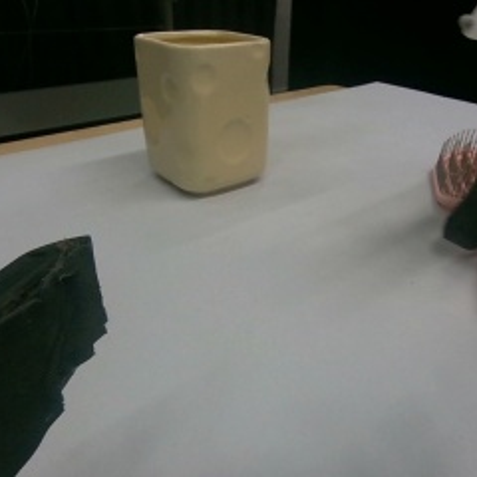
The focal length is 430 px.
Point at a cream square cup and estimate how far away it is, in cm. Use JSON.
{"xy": [201, 66], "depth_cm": 28.4}
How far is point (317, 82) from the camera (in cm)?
158.6
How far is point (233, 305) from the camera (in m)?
0.227
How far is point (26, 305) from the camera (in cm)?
7.0
